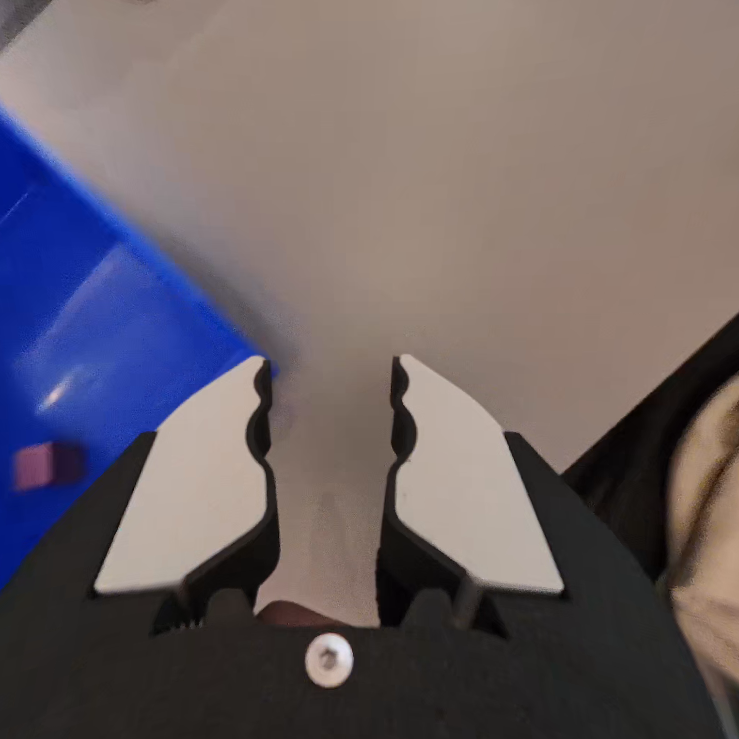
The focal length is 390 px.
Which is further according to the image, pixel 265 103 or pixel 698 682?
pixel 265 103

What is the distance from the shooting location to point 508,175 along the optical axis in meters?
0.258

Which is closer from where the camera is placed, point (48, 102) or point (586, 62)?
point (586, 62)

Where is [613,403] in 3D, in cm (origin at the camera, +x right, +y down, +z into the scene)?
(12.7, 2.0, 21.9)

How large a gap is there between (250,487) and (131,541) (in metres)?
0.022

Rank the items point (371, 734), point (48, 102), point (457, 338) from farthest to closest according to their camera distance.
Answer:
point (48, 102)
point (457, 338)
point (371, 734)

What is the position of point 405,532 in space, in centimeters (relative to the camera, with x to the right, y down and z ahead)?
(0.6, 2.9, 6.8)

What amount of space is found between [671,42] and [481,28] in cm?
11.3

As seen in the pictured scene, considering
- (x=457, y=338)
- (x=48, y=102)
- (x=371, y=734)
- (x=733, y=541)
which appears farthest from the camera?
(x=48, y=102)

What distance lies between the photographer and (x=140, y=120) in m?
0.308

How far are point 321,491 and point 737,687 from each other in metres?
0.310

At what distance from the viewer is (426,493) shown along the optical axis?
7.6 centimetres

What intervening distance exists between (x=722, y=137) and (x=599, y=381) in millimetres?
157

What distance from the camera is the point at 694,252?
23.3 centimetres

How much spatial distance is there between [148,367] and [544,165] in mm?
285

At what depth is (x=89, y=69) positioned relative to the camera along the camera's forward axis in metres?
0.329

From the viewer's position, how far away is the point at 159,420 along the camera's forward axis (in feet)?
0.803

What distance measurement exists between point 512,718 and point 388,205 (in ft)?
0.863

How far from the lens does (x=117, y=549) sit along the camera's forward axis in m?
0.061

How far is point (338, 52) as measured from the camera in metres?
0.298

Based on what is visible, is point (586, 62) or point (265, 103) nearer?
point (586, 62)

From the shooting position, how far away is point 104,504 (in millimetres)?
68

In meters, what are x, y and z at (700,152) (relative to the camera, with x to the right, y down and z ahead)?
(0.184, -0.120, 0.246)
